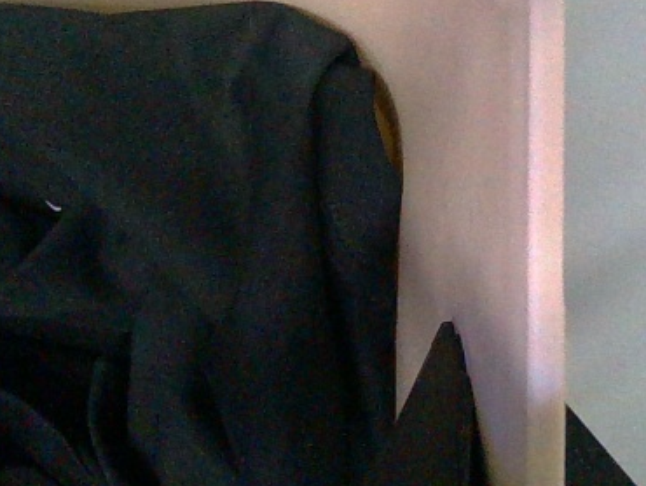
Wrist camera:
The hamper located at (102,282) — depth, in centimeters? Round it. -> 21
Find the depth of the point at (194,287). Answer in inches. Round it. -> 7
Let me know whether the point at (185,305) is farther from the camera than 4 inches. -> Yes
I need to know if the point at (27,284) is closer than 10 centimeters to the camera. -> No
